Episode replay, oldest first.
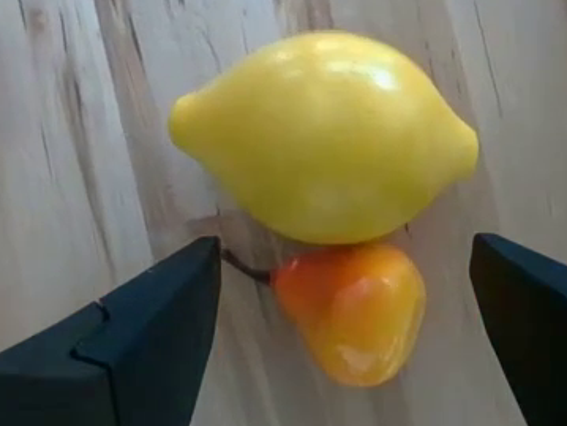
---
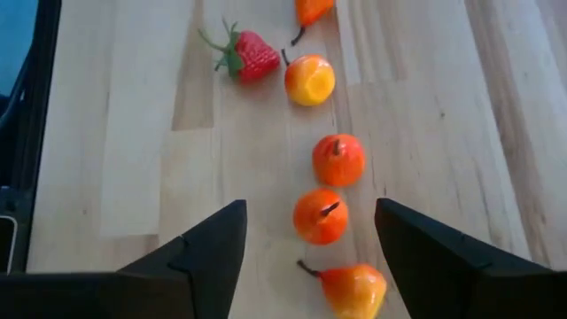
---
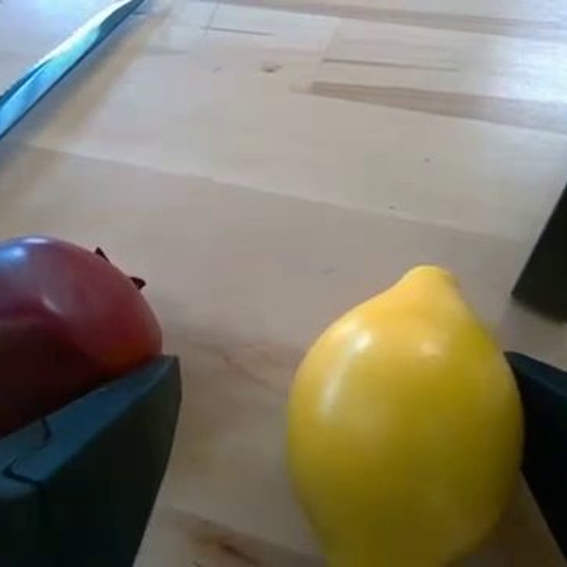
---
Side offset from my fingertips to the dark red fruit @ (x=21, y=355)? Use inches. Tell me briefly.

Roughly 2.3 in to the left for the dark red fruit @ (x=21, y=355).

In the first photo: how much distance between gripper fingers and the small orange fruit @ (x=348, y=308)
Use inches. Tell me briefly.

Approximately 0.5 in.

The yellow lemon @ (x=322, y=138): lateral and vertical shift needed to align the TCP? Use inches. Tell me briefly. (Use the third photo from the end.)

Move 0.3 in to the left and 1.0 in up.

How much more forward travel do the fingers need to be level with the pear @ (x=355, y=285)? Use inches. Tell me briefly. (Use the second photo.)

Approx. 0.6 in.

